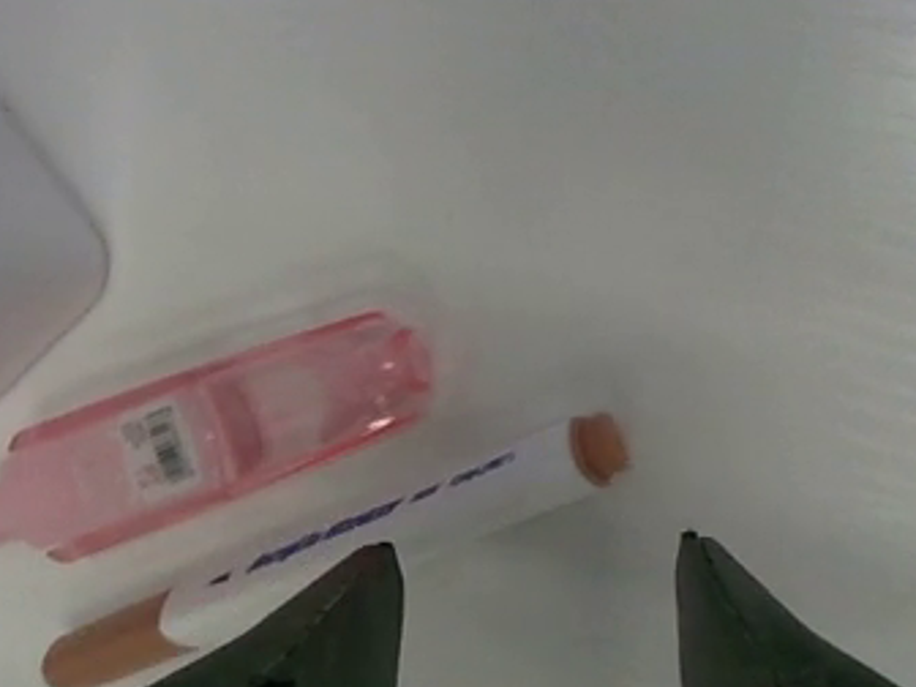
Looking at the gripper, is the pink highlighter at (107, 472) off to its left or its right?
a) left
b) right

a)

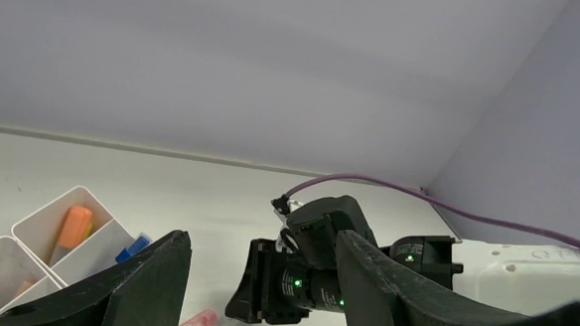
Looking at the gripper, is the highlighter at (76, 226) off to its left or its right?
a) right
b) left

b)

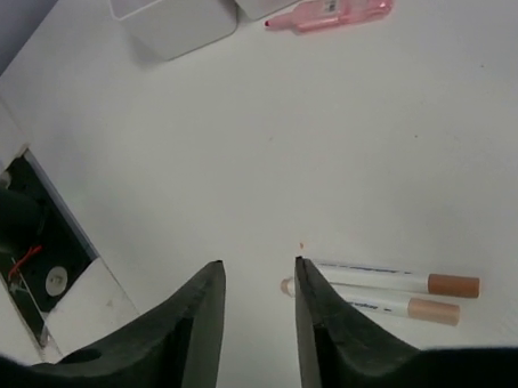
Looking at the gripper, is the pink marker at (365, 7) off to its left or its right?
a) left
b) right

b)

